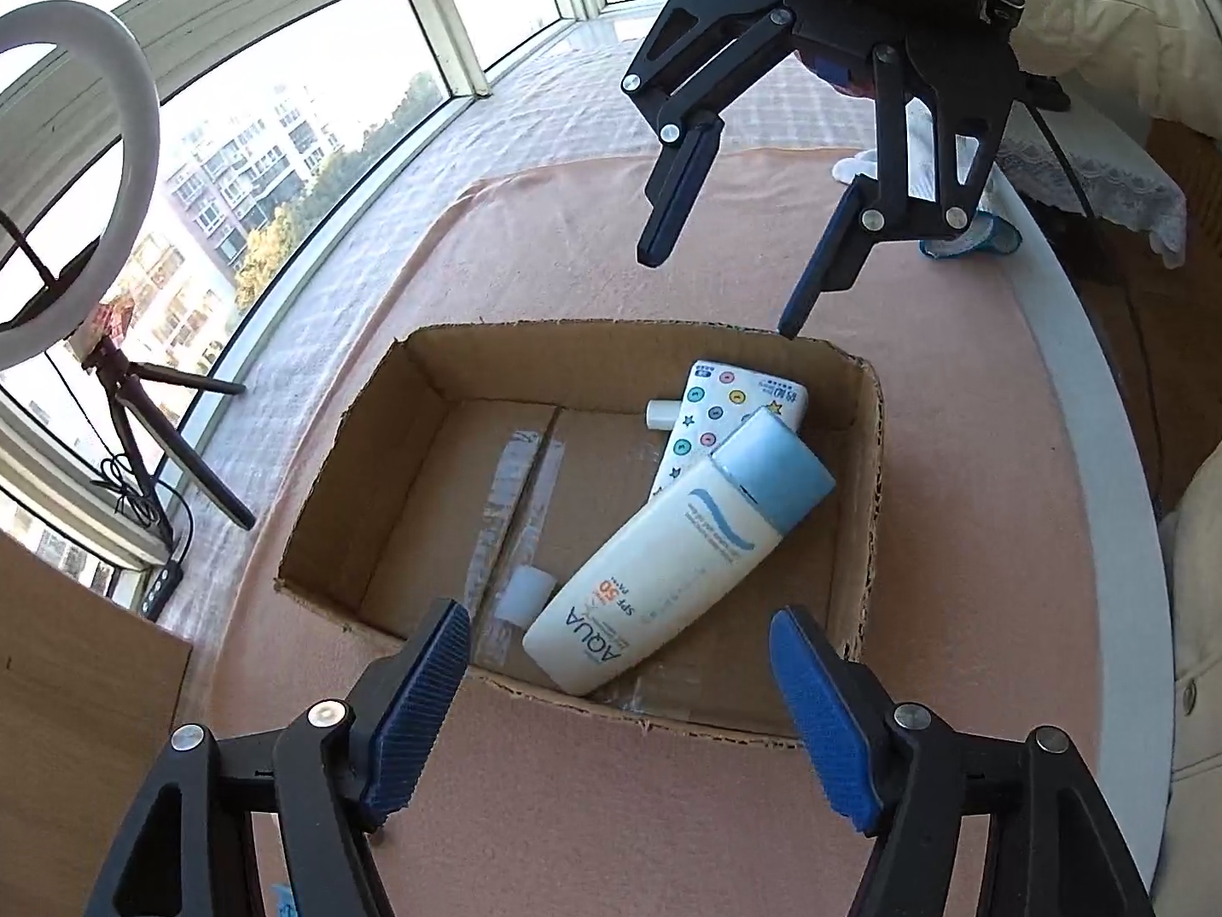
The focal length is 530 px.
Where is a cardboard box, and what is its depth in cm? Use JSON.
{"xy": [491, 449], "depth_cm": 30.5}
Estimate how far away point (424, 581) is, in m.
0.269
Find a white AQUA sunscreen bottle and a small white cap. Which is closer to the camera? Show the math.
White AQUA sunscreen bottle: at (729, 511), depth ≈ 18.7 cm
Small white cap: at (530, 587), depth ≈ 23.9 cm
Comparison: 18.7 < 23.9
Closer: white AQUA sunscreen bottle
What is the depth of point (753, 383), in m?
0.224
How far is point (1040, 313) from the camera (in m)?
0.268
